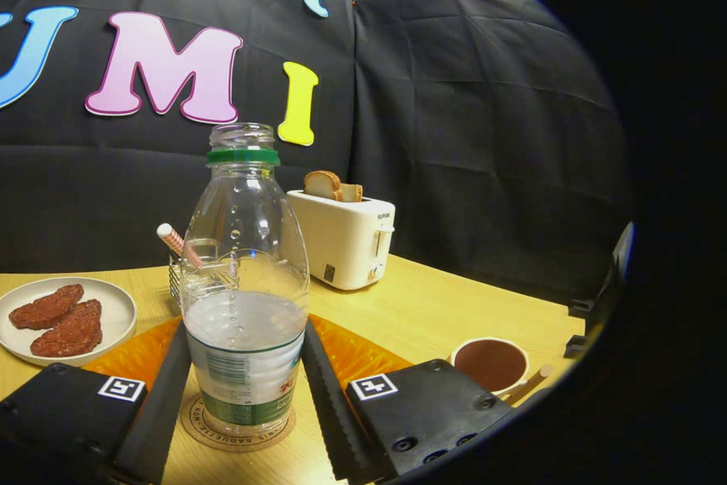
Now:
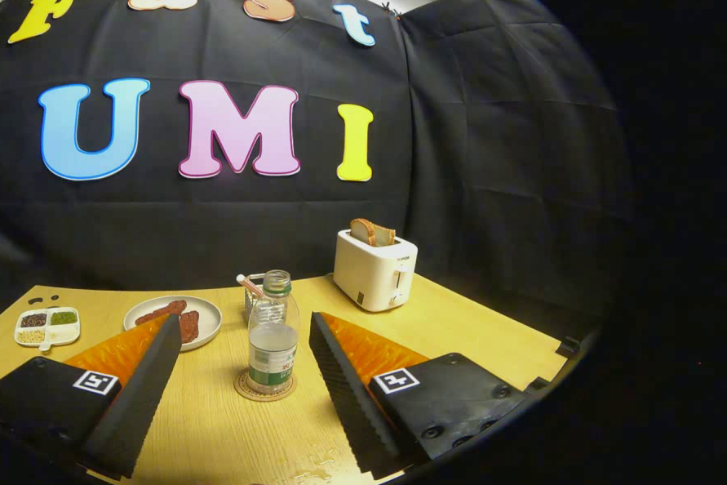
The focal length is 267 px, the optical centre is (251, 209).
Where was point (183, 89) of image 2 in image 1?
[114, 18]
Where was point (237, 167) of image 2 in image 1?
[161, 107]
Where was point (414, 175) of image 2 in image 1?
[353, 150]
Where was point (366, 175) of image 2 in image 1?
[308, 140]
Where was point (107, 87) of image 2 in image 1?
[30, 15]
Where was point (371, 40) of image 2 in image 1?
[325, 12]
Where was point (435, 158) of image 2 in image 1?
[378, 133]
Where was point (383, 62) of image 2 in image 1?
[333, 34]
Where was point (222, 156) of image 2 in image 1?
[143, 92]
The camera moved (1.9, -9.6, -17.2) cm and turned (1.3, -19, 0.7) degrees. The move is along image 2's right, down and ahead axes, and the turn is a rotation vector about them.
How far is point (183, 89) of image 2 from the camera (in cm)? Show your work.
In image 1: (114, 18)
Lens distortion: too large to triangulate
Estimated depth ≈ 62.5 cm
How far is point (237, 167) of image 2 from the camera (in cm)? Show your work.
In image 1: (161, 107)
Lens distortion: too large to triangulate
Estimated depth ≈ 69.9 cm
